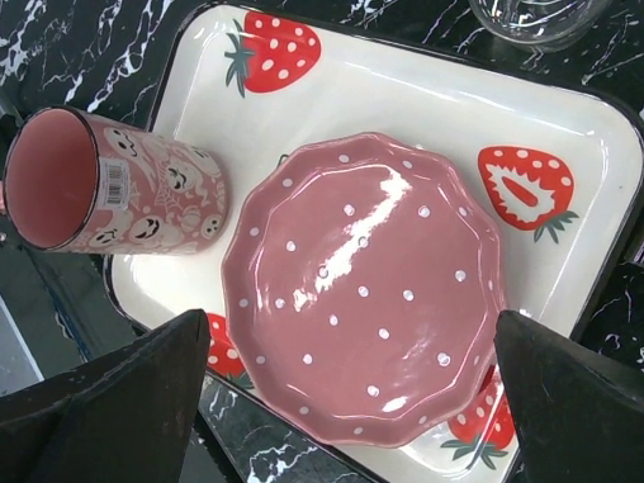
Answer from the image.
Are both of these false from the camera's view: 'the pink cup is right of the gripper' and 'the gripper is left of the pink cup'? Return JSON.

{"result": "yes"}

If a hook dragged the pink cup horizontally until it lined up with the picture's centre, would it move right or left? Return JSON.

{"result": "right"}

